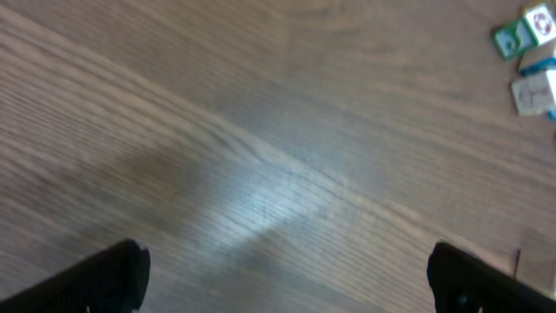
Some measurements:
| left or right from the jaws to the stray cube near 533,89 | right |
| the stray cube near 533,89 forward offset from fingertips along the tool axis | 6.9 inches |
